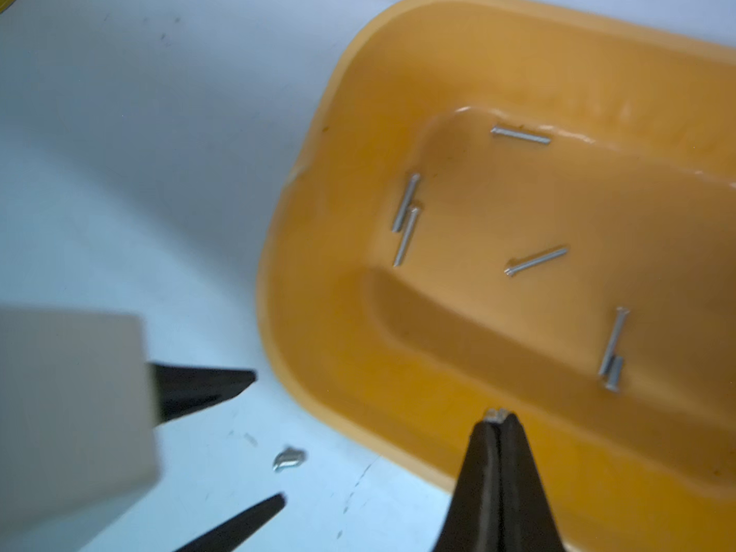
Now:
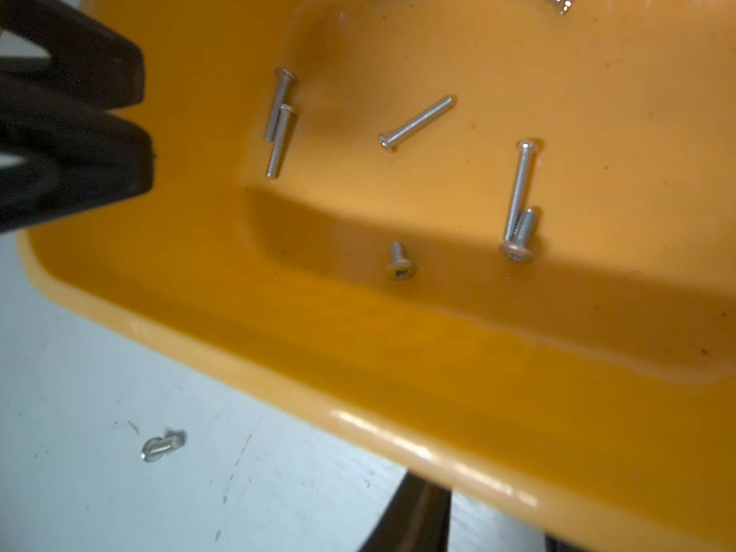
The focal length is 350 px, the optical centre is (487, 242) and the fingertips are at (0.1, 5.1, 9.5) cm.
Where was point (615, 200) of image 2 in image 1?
[677, 361]
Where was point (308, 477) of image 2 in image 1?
[420, 505]
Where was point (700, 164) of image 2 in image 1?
[735, 351]
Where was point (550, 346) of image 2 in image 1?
[623, 453]
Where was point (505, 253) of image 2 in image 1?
[601, 386]
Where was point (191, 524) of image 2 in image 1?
[313, 524]
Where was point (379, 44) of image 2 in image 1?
[500, 178]
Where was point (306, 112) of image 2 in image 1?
[427, 212]
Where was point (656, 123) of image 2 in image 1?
[711, 314]
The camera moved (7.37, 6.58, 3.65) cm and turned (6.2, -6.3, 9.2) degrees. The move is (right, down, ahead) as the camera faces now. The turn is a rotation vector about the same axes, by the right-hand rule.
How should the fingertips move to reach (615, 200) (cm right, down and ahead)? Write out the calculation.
Match in image 1: (677, 361)
Lens distortion: small, but non-square pixels can throw off triangulation
Estimated depth ≈ 11.3 cm
Right of the camera = (x - centre x) × depth / focal length = (615 - 487) × 11.3 / 350 = 4.1 cm
Down from the camera = (y - centre y) × depth / focal length = (200 - 242) × 11.3 / 350 = -1.4 cm
Offset = (right, down, depth) - fingertips = (4.1, -1.4, 11.3) - (0.1, 5.1, 9.5) = (4.0, -6.5, 1.8) cm
Between the fingers? no
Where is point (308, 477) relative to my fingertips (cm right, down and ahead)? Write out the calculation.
Match in image 1: (420, 505)
Lens distortion: small
With the camera's turn undone = (420, 505) rotated by (-6.2, 6.3, -9.2) degrees = (504, 572)
Parallax in x = 504 - 308 = 196 px
Pixels from centre = 504 - 487 = 17 px
Depth = (focal length × move right - pixels from centre × move ahead) / parallax = (350 × 7.37 - 17 × 3.65) / 196 = (2579.5 - 62.05) / 196 = 2517.45 / 196 = 12.8 cm
Right of the camera ≈ -6.5 cm
Down from the camera ≈ 8.0 cm
Offset = (right, down, depth) - fingertips = (-6.5, 8.0, 12.8) - (0.1, 5.1, 9.5) = (-6.6, 2.9, 3.3) cm
Between the fingers? no
